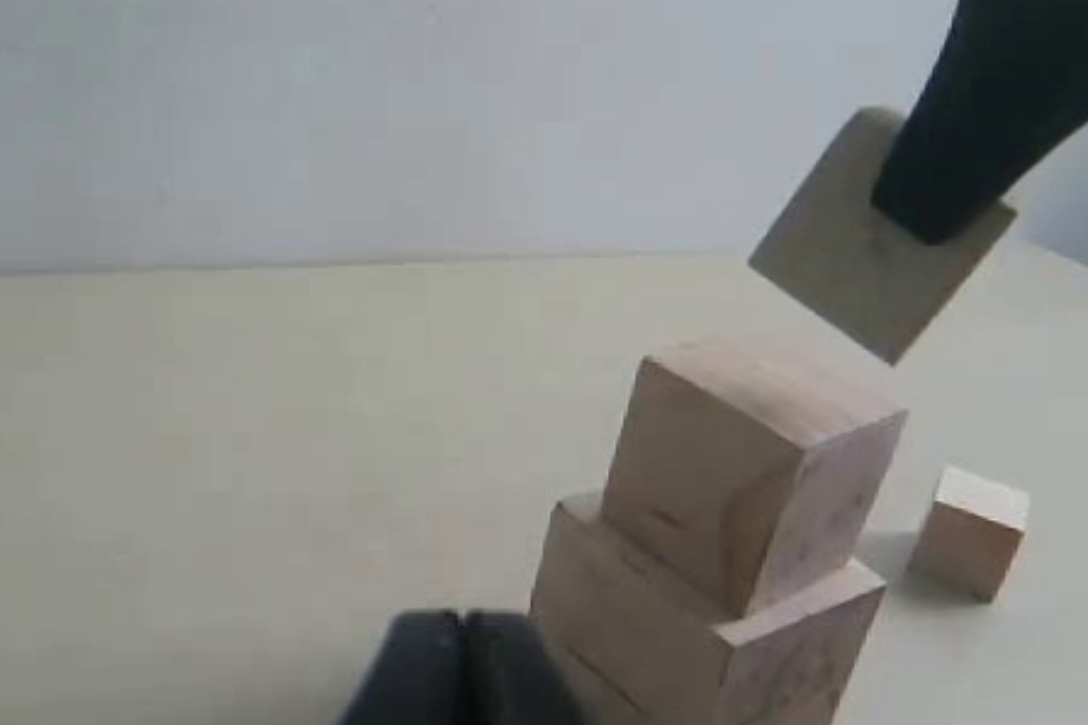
<question>A person facing toward the camera: which side of the cube at (748, 468) is the smallest block at (977, 524) on for them, right or left?</question>
<answer>Left</answer>
<question>If a function returns true when its first argument is nearer the camera, does `check(the smallest block at (977, 524), the cube at (748, 468))` return true?</question>
<answer>No</answer>
<question>Where would you grab the smallest block at (977, 524), its right or left side, to pull it out toward the nearest side edge of the image?</question>
<answer>Right</answer>
